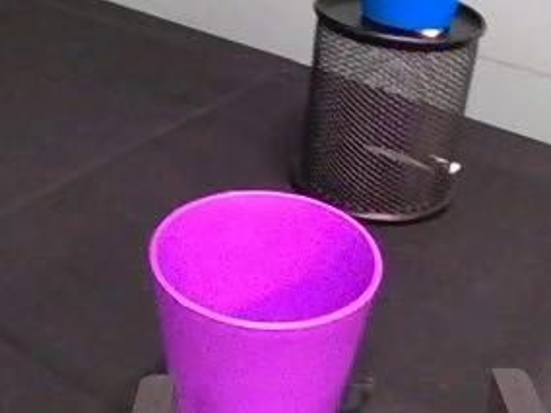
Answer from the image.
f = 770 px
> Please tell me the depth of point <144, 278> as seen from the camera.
33cm
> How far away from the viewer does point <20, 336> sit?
29cm
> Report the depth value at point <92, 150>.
42cm
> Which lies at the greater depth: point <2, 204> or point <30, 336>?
Point <2, 204>
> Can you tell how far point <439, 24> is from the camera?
35cm
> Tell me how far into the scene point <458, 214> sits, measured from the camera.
40cm
